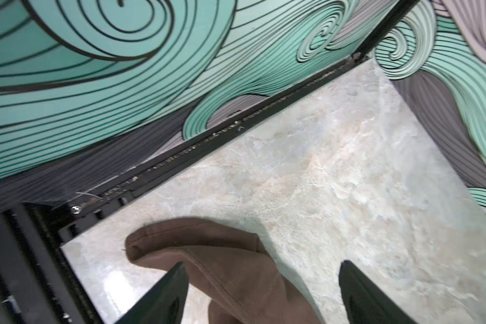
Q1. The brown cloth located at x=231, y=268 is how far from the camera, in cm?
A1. approximately 21.2 cm

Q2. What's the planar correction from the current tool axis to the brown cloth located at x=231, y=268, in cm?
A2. left by 3.4 cm / down by 10.8 cm

